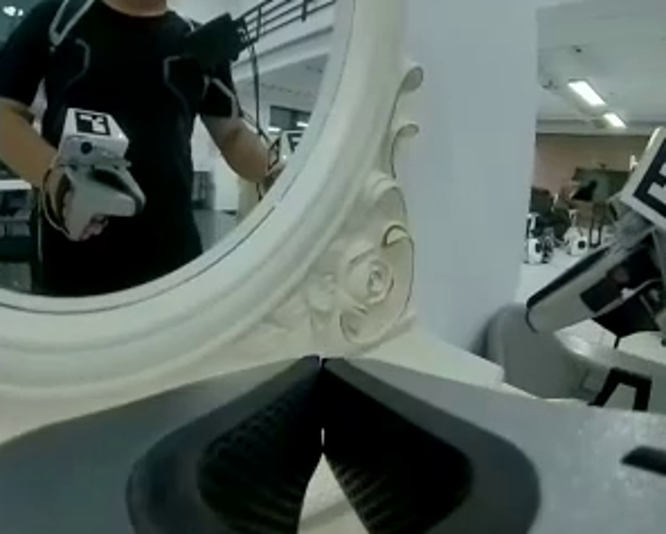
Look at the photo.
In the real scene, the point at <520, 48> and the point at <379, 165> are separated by 51.8 centimeters, point to point.
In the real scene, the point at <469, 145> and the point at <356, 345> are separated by 32.2 centimeters, point to point.
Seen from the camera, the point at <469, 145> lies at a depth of 45.6 centimeters.
